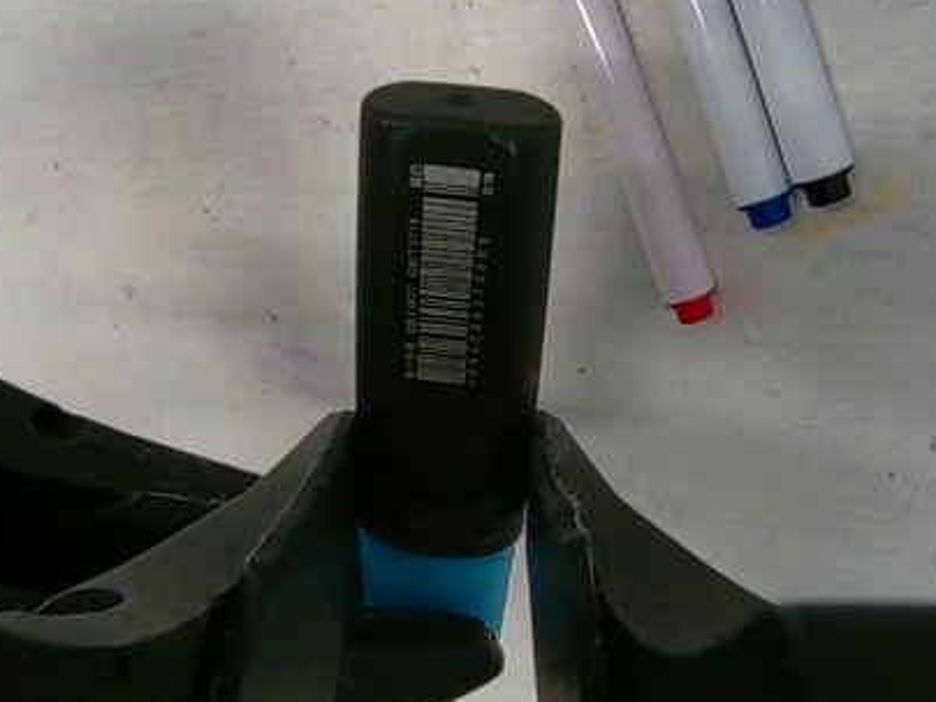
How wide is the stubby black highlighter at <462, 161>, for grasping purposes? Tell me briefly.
Approximately 1.0 inches.

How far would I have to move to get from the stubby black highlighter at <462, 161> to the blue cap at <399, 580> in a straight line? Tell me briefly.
About 2.9 inches, straight-line.

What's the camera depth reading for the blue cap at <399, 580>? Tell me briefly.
Depth: 5.8 inches.

